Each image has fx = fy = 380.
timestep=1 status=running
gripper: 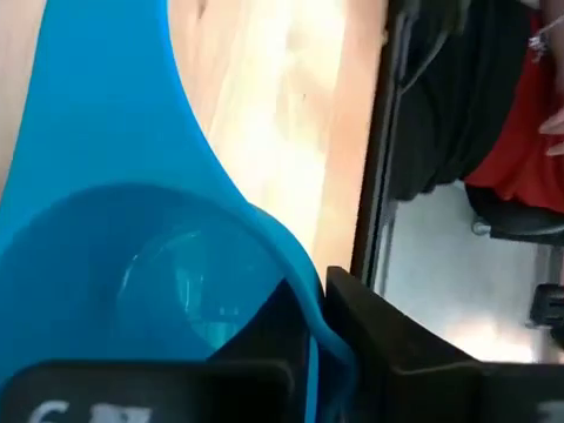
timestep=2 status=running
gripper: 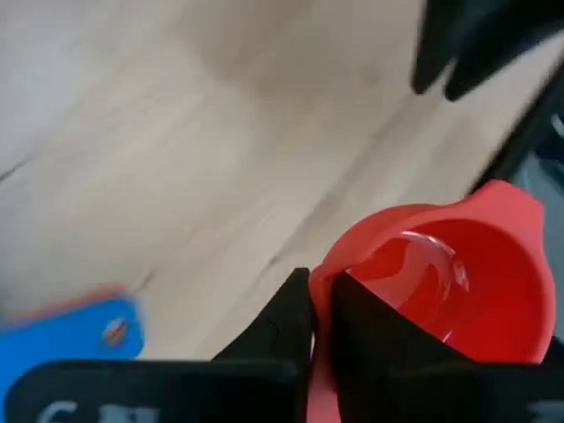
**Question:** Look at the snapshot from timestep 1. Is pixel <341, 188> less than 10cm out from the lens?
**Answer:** No

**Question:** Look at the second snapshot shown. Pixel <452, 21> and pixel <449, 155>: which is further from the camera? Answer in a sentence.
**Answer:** My answer is pixel <449, 155>.

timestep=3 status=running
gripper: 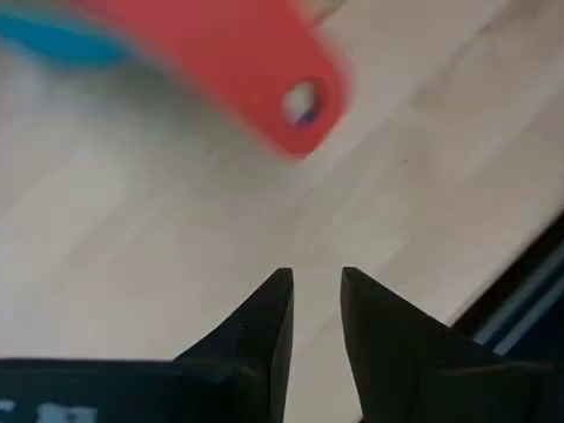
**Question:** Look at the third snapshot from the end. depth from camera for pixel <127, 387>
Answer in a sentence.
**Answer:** I'd estimate 3.5cm.

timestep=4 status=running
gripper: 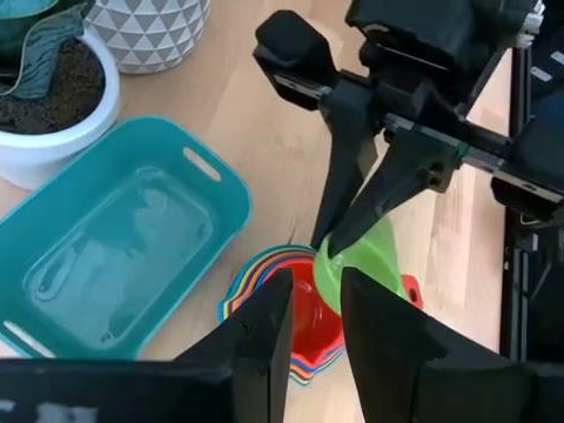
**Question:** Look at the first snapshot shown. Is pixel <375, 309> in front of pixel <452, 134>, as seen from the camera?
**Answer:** Yes

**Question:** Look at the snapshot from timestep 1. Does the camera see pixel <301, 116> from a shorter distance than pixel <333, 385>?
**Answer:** No

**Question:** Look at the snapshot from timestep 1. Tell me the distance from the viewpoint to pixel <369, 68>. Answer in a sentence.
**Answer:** The camera is 26.5cm from pixel <369, 68>.

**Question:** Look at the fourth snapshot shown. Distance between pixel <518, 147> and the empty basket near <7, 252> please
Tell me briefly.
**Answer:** roughly 28.2cm

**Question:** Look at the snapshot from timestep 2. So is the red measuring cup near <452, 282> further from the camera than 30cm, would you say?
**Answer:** No

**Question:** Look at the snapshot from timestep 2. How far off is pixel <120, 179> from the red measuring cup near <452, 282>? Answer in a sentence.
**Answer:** My estimate is 18.0cm.

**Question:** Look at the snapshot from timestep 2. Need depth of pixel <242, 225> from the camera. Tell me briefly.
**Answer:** 24.7cm from the camera.

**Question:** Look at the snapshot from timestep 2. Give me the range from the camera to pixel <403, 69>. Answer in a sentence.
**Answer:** Pixel <403, 69> sits about 29.0cm away.

